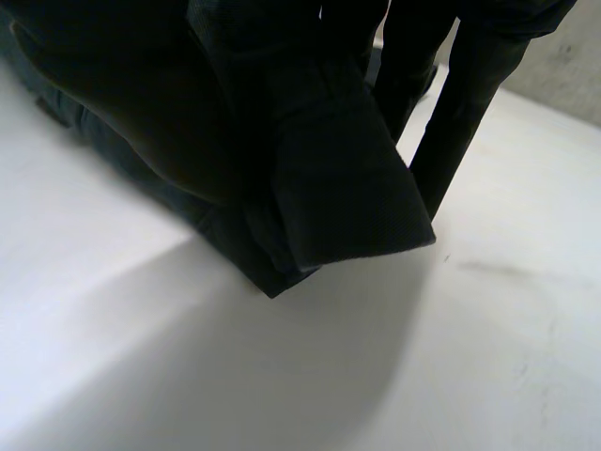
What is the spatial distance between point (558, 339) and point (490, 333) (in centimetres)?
3.2

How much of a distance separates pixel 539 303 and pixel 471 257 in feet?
0.111

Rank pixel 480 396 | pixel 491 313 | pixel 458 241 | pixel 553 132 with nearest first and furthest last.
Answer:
pixel 480 396, pixel 491 313, pixel 458 241, pixel 553 132

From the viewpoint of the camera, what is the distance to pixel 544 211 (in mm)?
239

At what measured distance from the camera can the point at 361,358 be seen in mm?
124

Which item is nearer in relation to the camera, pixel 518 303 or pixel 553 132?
pixel 518 303

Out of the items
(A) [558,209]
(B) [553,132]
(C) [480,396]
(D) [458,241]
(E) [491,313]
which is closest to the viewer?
(C) [480,396]

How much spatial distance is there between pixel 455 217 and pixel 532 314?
0.065 m

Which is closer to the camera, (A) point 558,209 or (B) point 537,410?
(B) point 537,410

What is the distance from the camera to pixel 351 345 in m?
0.127

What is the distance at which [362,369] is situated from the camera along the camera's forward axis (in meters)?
0.122

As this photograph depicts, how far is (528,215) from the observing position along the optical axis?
0.229 meters

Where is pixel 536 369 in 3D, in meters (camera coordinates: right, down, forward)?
(0.089, 0.055, 0.136)

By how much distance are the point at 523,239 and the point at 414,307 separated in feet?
0.342

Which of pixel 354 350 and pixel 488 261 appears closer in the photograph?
pixel 354 350

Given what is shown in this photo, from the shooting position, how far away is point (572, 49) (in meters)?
0.511

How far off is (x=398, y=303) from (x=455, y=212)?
90 millimetres

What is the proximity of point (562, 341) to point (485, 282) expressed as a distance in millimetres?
36

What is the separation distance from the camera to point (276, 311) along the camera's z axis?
0.131 m

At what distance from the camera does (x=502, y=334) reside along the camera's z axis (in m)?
0.144

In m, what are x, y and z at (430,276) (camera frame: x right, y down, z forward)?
(0.058, 0.024, 0.160)

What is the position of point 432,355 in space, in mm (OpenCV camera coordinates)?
(48, 47, 130)

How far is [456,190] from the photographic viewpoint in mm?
232
